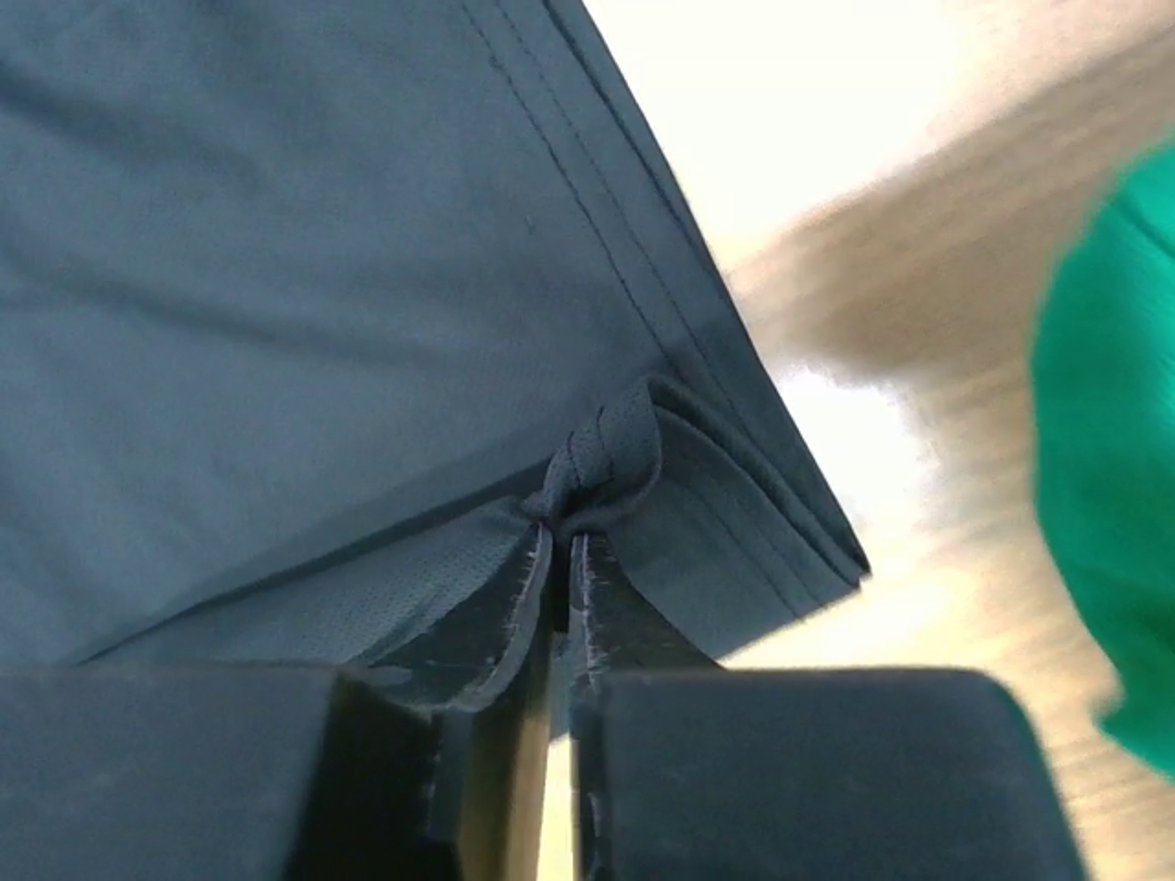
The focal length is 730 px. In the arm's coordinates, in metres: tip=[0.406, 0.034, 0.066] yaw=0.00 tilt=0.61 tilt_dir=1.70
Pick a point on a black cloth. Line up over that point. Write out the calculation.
Black cloth: pixel (349, 261)
Going straight down, the gripper lands at: (569, 527)
Offset right in the image ≈ -0.053 m
Offset up in the image ≈ 0.056 m
Image right, in the arm's axes = (cos(yaw), sin(yaw)) = (cos(0.00), sin(0.00)) = (1.000, 0.000)
Image up, in the arm's axes = (-sin(yaw), cos(yaw)) = (0.000, 1.000)
Move = offset right * image right + offset up * image up = -0.053 * (1.000, 0.000) + 0.056 * (0.000, 1.000) = (-0.053, 0.056) m
New position = tip + move = (0.406, 0.034) + (-0.053, 0.056) = (0.353, 0.090) m
Length of the move = sqrt((-0.053)^2 + 0.056^2) = 0.077 m
Lined up already (within 0.02 m)? 0.077 >= 0.02, so no
